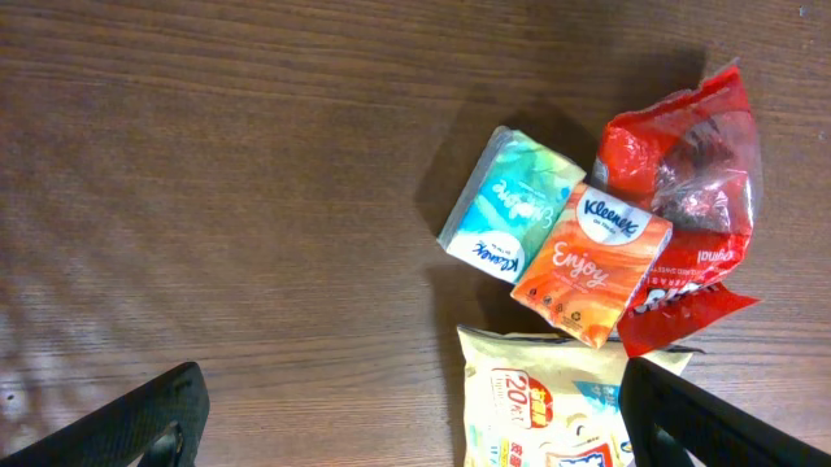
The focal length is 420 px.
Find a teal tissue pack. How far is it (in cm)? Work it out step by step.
Pixel: (523, 180)
Edge pixels: (476, 266), (543, 146)
Span in the image = sqrt((543 - 476)**2 + (266 - 146)**2) = 137 px
Physical span ~ 7.3 cm
Distance = focal length * physical span / span in the image = 420 * 7.3 / 137 = 22.4 cm
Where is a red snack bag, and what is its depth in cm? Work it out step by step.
Pixel: (679, 156)
Edge pixels: (665, 98), (703, 326)
Span in the image = sqrt((703 - 665)**2 + (326 - 98)**2) = 231 px
Physical span ~ 12.9 cm
Distance = focal length * physical span / span in the image = 420 * 12.9 / 231 = 23.5 cm
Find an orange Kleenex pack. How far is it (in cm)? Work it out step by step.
Pixel: (578, 284)
Edge pixels: (555, 324), (626, 205)
Span in the image = sqrt((626 - 555)**2 + (324 - 205)**2) = 139 px
Physical span ~ 7.2 cm
Distance = focal length * physical span / span in the image = 420 * 7.2 / 139 = 21.8 cm
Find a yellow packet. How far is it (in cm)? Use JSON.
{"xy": [543, 420], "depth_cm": 23.6}
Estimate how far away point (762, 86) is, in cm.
26.8
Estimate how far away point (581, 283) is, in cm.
21.9
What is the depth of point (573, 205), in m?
0.23
